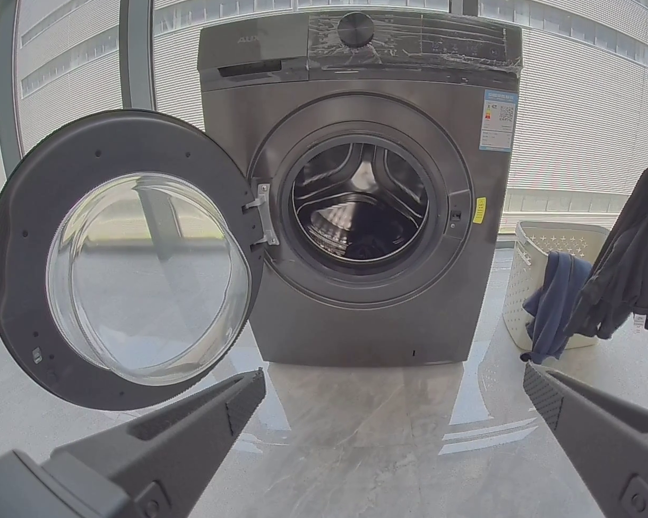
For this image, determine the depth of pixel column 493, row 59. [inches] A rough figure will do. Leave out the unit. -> 13
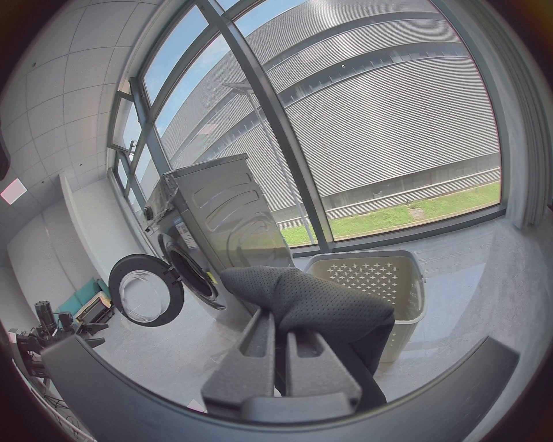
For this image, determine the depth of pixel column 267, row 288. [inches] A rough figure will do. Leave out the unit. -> 3
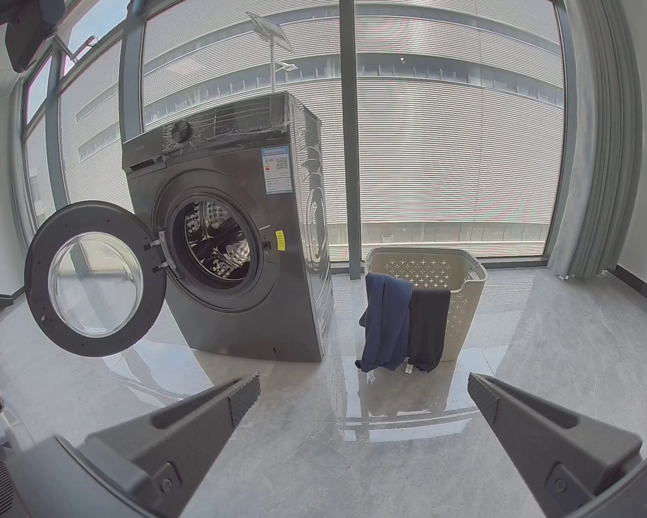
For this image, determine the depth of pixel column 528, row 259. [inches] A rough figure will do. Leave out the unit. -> 48
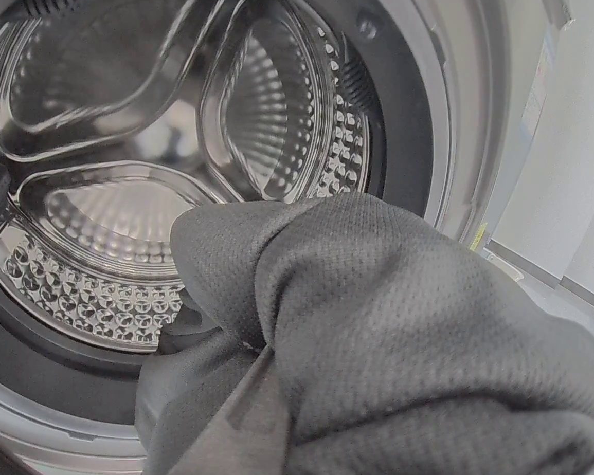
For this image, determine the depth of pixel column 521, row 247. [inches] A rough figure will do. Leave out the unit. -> 69
